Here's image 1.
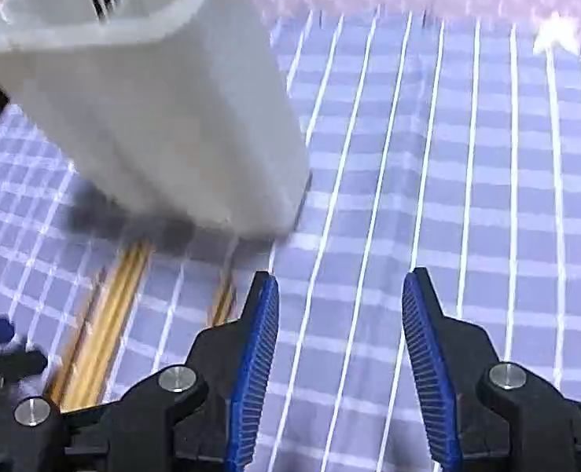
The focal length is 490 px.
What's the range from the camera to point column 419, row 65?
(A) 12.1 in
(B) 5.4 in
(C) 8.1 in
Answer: A
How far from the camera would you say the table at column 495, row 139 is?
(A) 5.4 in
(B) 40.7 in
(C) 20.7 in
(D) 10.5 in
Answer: D
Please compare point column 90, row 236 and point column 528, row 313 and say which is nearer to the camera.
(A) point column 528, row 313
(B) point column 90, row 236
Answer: A
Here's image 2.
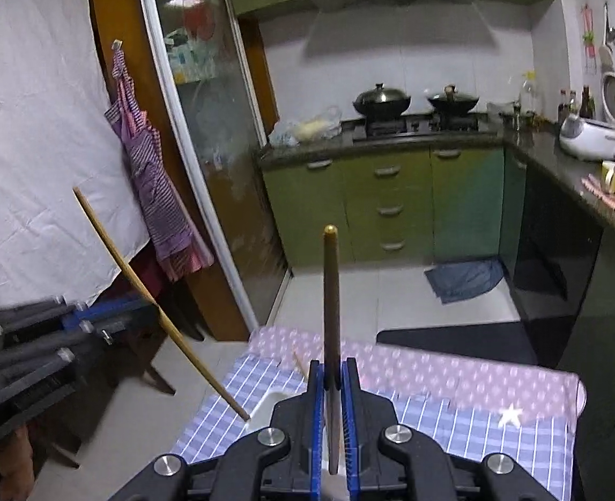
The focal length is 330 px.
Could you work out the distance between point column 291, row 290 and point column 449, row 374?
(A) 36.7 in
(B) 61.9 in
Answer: B
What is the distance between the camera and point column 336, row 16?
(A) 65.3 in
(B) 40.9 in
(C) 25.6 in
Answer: A
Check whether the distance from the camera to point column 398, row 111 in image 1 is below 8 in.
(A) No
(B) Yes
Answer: A
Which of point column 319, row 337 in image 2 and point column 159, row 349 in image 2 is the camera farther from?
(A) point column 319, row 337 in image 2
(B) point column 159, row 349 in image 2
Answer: B
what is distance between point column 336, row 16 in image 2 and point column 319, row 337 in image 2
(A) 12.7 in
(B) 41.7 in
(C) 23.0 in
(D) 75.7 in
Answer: D
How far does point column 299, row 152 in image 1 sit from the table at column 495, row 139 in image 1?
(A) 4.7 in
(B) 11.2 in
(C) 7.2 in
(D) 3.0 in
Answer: A
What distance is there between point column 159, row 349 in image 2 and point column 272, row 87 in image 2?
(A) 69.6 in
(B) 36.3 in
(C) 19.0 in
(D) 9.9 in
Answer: A
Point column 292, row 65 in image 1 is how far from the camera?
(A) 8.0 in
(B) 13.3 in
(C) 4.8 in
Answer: B
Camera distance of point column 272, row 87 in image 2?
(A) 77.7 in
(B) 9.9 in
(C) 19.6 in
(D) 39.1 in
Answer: A
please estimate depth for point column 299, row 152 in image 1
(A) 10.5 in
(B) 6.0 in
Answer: A
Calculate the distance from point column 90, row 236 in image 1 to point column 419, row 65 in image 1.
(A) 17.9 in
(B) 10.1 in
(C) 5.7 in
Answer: B
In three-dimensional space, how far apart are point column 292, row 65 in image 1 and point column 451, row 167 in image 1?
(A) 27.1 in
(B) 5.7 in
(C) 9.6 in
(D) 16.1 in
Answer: B
